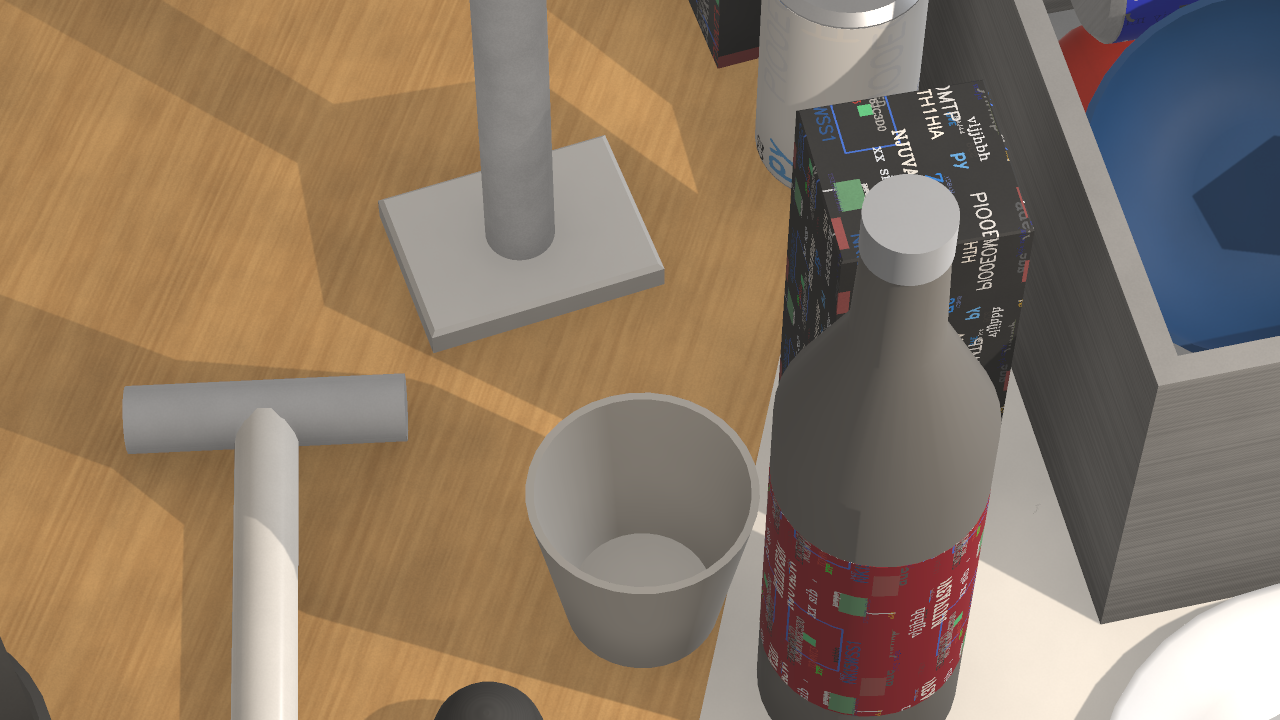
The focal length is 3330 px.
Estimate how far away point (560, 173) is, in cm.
137.5
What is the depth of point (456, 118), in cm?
140.9
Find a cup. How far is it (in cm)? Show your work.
Position in the image: (642, 522)
Opposite edges: (584, 643), (679, 398)
Apparent span = sqrt((679 - 584)^2 + (643 - 398)^2) = 263 px
Physical span: about 10.1 cm
Depth = focal length * physical span / apparent span = 3330 * 10.1 / 263 = 127.9 cm
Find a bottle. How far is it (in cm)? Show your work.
Position in the image: (878, 484)
Opposite edges: (771, 442), (995, 457)
Apparent span = sqrt((995 - 771)^2 + (457 - 442)^2) = 225 px
Physical span: about 7.4 cm
Depth = focal length * physical span / apparent span = 3330 * 7.4 / 225 = 109.5 cm
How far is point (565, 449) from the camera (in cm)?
123.7
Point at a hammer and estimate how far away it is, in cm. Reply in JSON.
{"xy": [265, 495], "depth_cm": 127.8}
